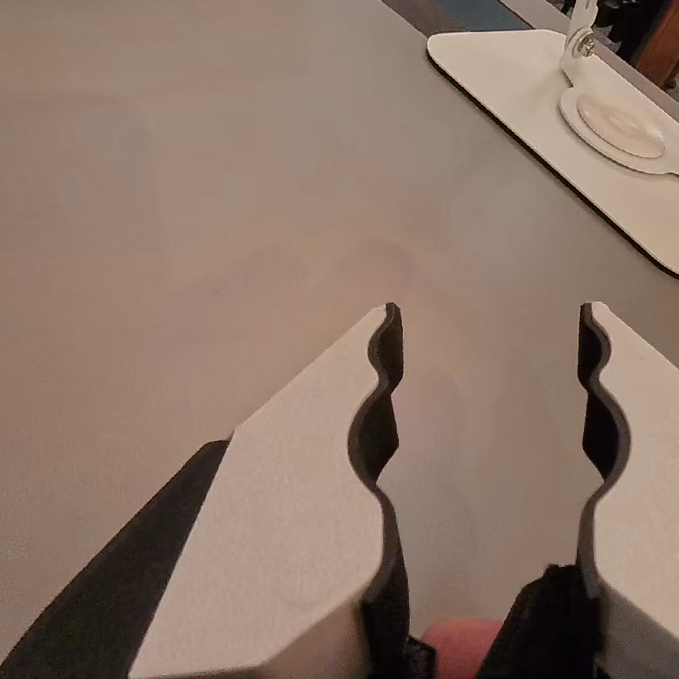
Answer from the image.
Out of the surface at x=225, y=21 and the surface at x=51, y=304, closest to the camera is the surface at x=51, y=304.
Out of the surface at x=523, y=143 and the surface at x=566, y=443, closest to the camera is the surface at x=566, y=443.
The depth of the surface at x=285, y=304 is 22.5 centimeters.
